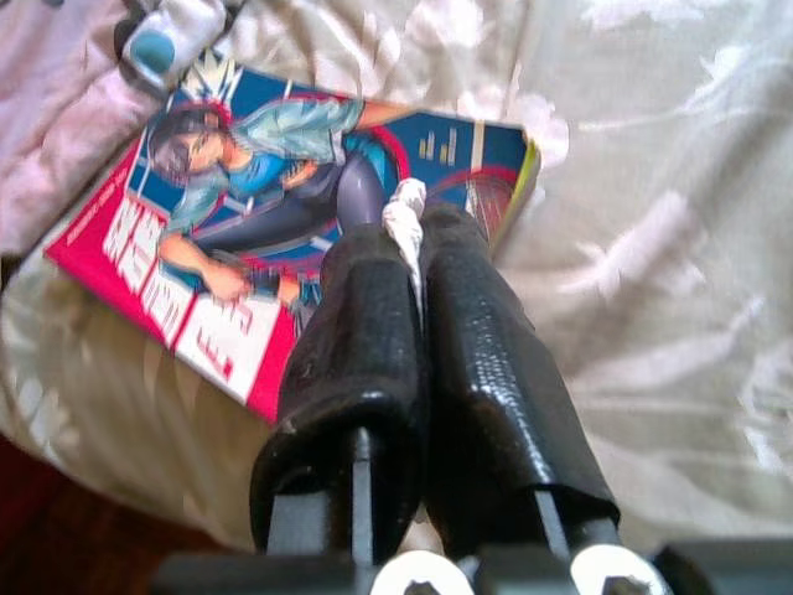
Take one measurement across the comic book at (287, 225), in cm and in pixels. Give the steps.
Actual size: about 13.4 cm
Edges: (182, 358), (384, 104)
Size in the image = sqrt((384 - 182)^2 + (358 - 104)^2) = 325 px
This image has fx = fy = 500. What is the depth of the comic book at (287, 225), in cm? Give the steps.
Distance from the camera = focal length * actual size / size in the image = 500 * 13.4 / 325 = 20.6 cm
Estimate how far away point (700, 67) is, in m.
0.198
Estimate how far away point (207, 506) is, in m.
0.197
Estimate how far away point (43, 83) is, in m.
0.278
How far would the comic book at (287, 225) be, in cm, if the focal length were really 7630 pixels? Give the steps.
Distance from the camera = focal length * actual size / size in the image = 7630 * 13.4 / 325 = 314.6 cm
